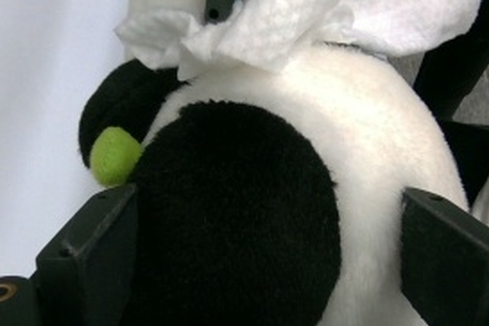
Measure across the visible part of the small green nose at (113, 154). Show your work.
True span ≈ 1.4 cm
Opposite edges: (98, 182), (126, 133)
Span in the image = √((126 - 98)² + (182 - 133)²) = 56 px
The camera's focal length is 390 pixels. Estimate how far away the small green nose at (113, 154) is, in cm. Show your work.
Depth = focal length × true span / span in the image = 390 × 1.4 / 56 = 9.8 cm
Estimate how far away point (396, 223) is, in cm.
9.3
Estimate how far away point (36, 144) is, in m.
0.26
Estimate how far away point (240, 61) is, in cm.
11.4
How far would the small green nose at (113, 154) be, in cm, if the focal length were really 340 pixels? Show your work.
Depth = focal length × true span / span in the image = 340 × 1.4 / 56 = 8.5 cm
